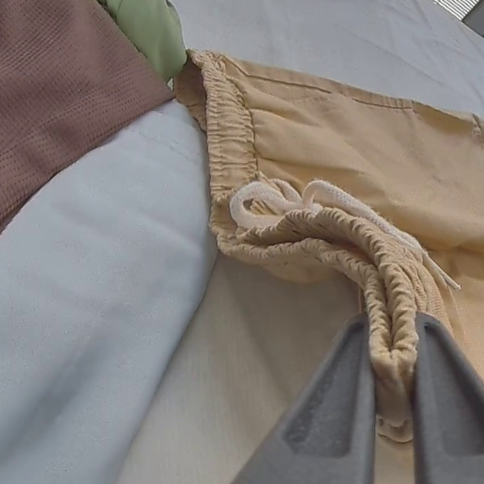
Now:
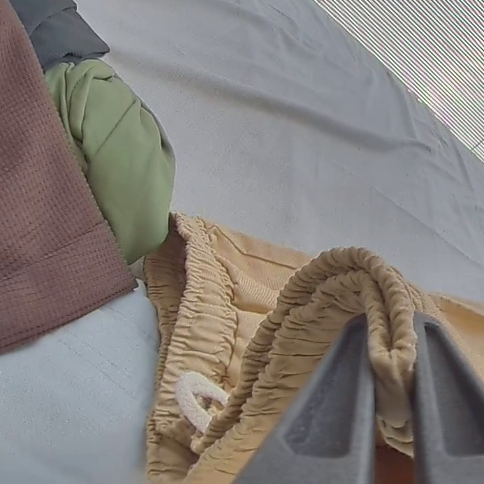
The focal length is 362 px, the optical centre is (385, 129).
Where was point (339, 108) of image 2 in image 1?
out of view
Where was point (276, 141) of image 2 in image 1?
out of view
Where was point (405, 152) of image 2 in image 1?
out of view
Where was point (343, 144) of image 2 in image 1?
out of view
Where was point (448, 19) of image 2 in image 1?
out of view
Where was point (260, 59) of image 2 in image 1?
out of view
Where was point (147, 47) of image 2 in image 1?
out of view
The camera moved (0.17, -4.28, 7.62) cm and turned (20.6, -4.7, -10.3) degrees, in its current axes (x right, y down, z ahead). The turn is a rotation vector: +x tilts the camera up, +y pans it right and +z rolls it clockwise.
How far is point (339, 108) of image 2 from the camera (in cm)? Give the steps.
Same point in image 1: out of view, so can't triangulate
Estimated depth ~ 56.3 cm
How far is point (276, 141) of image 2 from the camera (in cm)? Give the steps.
Same point in image 1: out of view, so can't triangulate
Estimated depth ~ 37.4 cm
